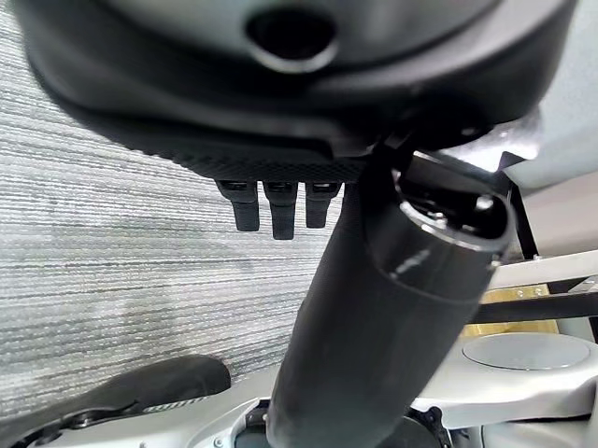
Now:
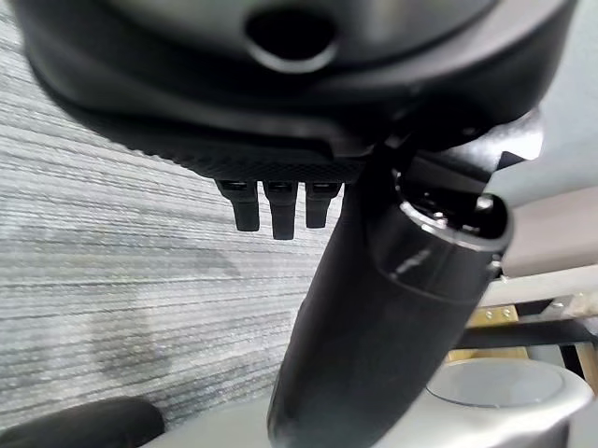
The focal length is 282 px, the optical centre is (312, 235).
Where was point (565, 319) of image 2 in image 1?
[592, 293]
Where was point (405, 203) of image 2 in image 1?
on the gripper
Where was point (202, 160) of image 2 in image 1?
on the gripper
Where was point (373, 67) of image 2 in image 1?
on the gripper
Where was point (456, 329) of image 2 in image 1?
on the gripper
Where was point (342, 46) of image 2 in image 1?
on the gripper
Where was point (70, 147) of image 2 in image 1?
hidden
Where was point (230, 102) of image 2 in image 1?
on the gripper
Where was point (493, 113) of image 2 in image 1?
on the gripper
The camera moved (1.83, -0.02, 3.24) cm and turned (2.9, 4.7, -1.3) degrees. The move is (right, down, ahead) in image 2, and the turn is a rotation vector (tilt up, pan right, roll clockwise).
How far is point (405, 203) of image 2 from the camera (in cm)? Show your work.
In image 1: it moves with the camera, so can't triangulate
Depth by eye: about 5.4 cm
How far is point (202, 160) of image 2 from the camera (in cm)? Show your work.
In image 1: it moves with the camera, so can't triangulate
Depth by eye: about 6.7 cm
